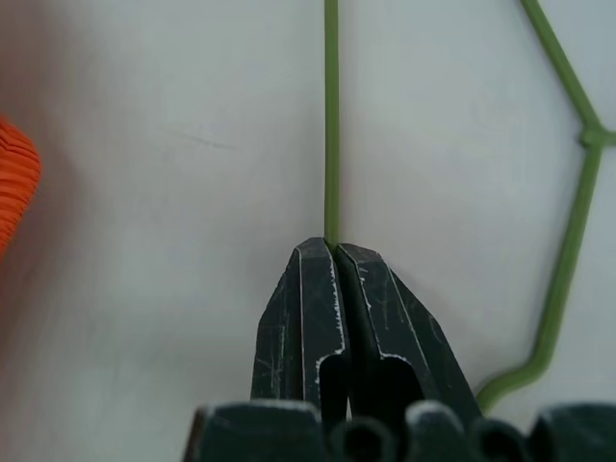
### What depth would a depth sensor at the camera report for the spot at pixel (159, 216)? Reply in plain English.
Depth: 0.114 m.

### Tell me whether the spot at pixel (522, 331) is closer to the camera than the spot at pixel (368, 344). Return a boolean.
false

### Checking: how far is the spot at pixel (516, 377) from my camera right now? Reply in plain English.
The depth is 0.096 m.

